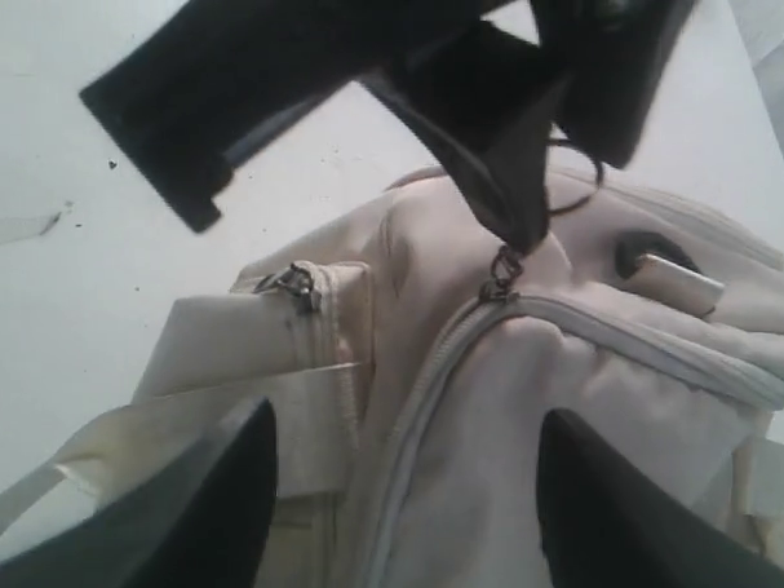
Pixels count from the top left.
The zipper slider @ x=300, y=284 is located 102 millimeters from the end effector's fingertips.
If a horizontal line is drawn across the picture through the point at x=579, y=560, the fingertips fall above it.
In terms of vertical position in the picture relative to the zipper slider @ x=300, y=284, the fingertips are further down.
